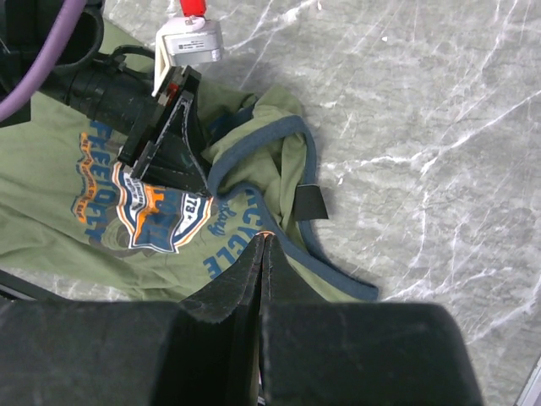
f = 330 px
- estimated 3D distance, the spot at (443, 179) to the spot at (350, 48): 169 mm
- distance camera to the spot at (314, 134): 368 mm
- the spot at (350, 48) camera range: 348 mm
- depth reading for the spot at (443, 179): 348 mm
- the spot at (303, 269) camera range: 372 mm
